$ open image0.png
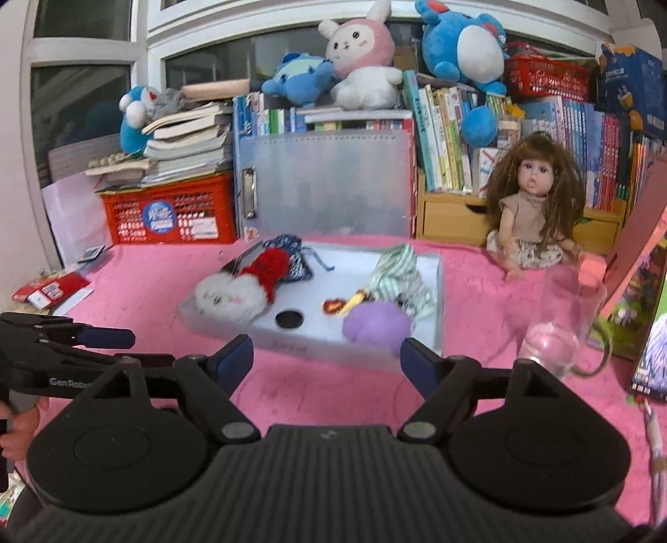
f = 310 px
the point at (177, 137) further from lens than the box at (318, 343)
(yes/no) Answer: Yes.
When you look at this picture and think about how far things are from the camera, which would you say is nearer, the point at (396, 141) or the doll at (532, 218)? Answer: doll at (532, 218)
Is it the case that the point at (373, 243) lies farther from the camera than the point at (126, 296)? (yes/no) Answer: Yes.
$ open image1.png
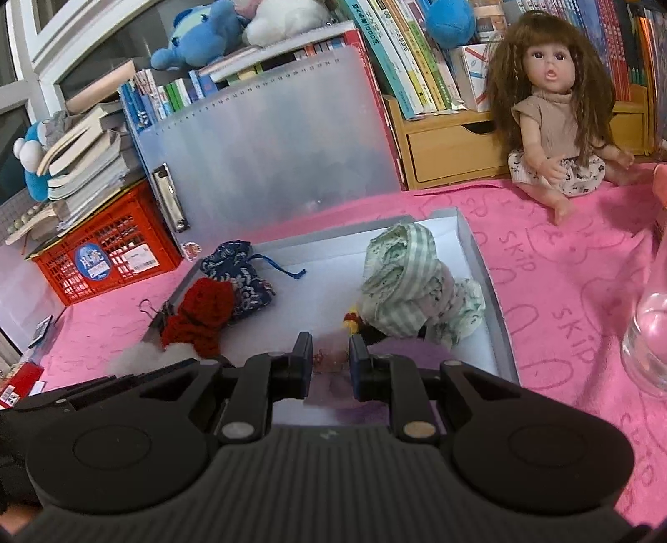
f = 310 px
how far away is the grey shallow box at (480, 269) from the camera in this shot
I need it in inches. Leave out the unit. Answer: 8.0
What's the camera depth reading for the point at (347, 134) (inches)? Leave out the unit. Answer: 13.9
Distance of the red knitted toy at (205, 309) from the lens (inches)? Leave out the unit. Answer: 9.5
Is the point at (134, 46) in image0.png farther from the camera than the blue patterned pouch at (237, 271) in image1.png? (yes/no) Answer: Yes.
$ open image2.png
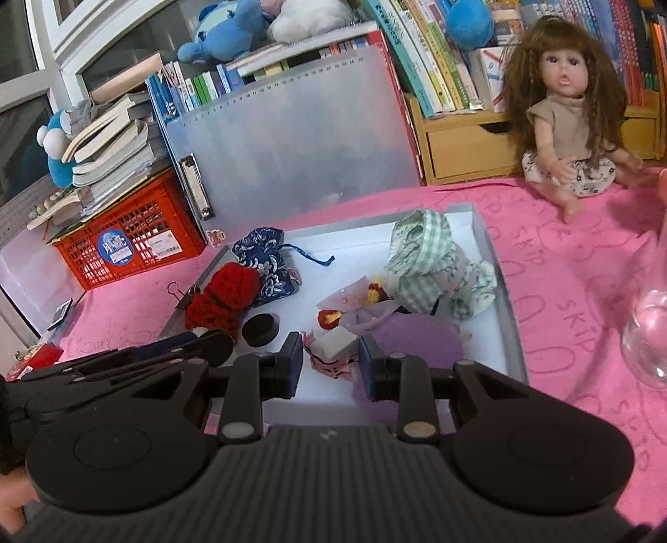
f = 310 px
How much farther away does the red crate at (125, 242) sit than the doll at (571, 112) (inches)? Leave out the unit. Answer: 8.7
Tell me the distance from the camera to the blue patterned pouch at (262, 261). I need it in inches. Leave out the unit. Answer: 12.2
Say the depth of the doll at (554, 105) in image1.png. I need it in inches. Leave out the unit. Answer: 9.8
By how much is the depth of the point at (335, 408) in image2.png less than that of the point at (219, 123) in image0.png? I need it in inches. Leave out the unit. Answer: 12.7
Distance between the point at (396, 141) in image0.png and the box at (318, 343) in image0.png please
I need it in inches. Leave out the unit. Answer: 15.1
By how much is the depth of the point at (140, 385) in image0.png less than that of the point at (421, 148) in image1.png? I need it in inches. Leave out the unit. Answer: 11.9
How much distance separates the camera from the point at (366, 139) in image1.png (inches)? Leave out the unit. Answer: 13.9
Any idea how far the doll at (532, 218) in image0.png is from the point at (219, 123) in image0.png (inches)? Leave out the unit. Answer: 22.8
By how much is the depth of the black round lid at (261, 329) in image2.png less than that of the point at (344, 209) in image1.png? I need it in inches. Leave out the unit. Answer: 4.9
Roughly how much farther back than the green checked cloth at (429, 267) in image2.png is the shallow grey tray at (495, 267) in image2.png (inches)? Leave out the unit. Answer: 1.2
